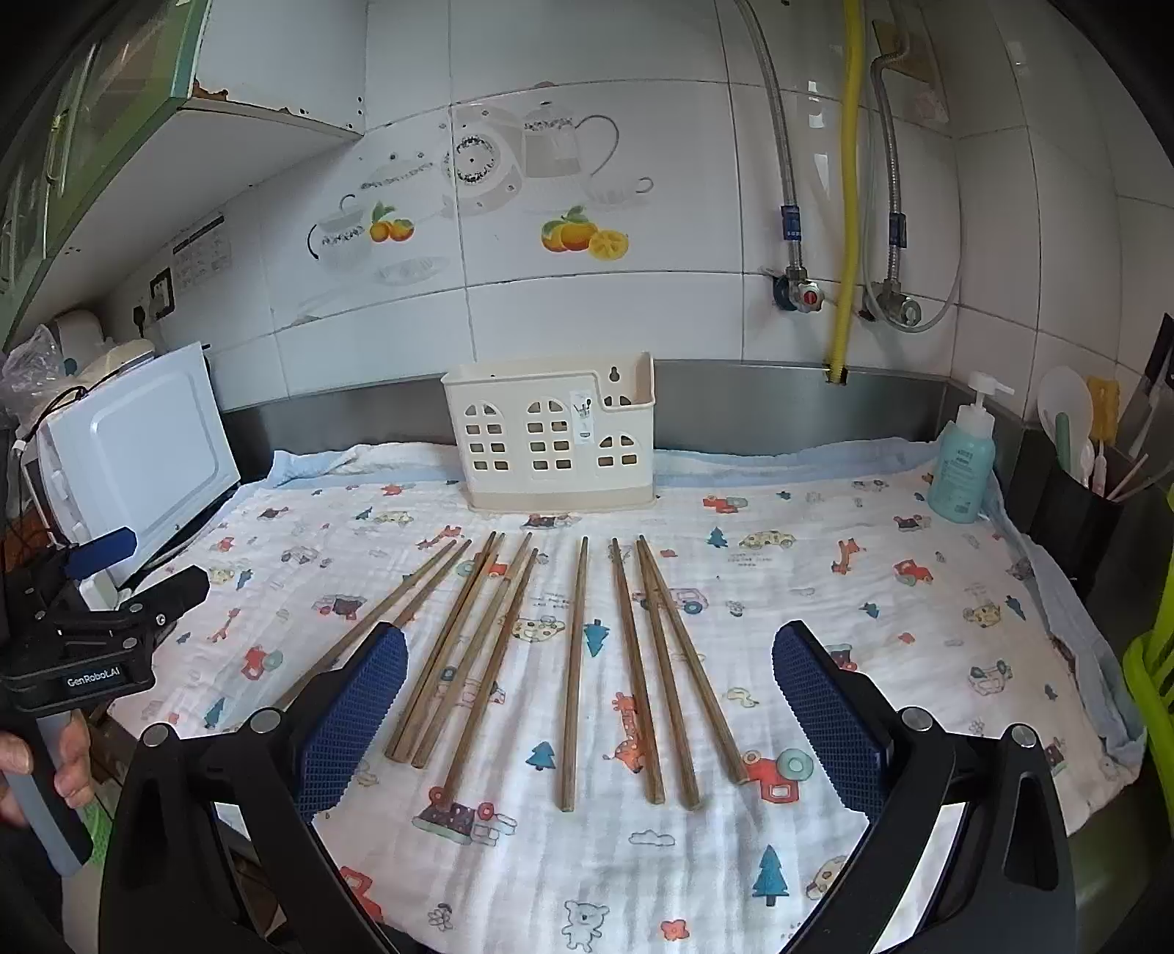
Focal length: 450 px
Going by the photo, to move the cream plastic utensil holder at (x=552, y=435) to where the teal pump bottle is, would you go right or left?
Right.
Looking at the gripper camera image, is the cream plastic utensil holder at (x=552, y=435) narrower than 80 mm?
No.
